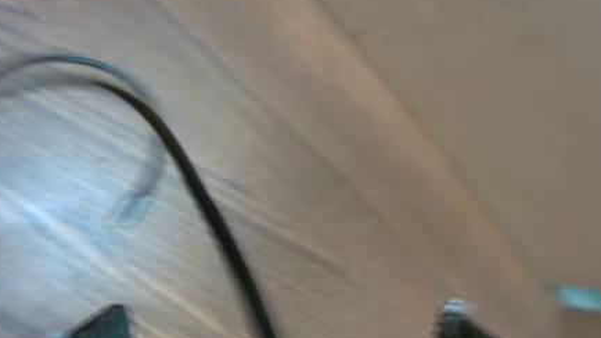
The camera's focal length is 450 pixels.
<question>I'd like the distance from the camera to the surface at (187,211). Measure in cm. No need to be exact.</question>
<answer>41 cm, roughly.</answer>
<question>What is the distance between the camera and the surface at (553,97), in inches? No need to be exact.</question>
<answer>I'd estimate 21 in.</answer>
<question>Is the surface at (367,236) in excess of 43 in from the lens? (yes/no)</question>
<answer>No</answer>
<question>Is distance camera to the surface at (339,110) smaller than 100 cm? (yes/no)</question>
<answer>Yes</answer>
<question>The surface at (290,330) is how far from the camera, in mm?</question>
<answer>Estimated at 477 mm.</answer>
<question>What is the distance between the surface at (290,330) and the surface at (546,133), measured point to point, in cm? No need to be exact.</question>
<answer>The distance is about 40 cm.</answer>
